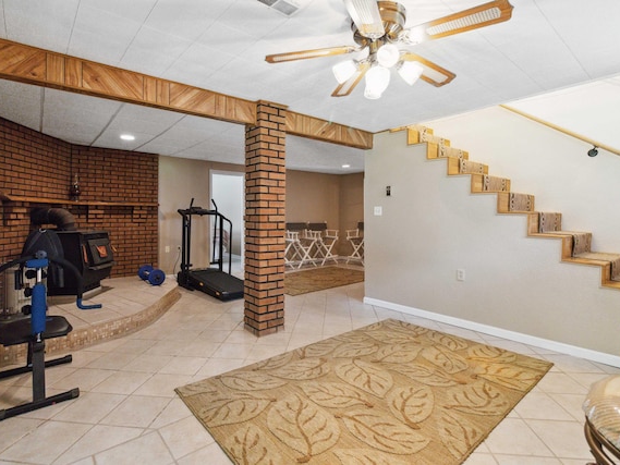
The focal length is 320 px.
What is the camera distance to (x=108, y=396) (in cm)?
193

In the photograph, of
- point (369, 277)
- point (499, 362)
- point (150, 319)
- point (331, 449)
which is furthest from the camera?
point (369, 277)

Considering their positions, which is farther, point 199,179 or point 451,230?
point 199,179

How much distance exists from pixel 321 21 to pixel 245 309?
2474 millimetres

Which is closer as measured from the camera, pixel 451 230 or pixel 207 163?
pixel 451 230

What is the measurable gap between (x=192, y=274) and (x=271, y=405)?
134 inches

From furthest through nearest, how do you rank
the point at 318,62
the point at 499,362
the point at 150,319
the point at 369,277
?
the point at 369,277, the point at 150,319, the point at 499,362, the point at 318,62

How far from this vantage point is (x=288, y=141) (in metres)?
4.38

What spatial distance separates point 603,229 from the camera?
3.11 meters

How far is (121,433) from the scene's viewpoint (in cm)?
160

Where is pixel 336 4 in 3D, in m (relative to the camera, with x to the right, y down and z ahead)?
(0.12, -1.10, 1.55)

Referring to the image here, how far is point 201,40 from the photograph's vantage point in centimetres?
189

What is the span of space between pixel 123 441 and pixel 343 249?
22.3ft

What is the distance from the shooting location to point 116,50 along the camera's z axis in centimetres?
200

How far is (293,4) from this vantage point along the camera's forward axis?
60.5 inches

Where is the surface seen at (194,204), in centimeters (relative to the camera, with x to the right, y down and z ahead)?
(-210, -51, 571)

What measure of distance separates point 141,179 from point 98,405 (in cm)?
414

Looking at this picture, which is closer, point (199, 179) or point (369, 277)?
point (369, 277)

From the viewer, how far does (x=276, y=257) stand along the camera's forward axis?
301cm

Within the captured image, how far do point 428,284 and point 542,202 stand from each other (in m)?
1.47

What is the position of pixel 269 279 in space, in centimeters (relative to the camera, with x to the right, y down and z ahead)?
(-38, 44, 297)

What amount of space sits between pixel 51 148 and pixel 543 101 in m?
5.95

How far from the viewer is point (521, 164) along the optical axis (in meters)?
3.59
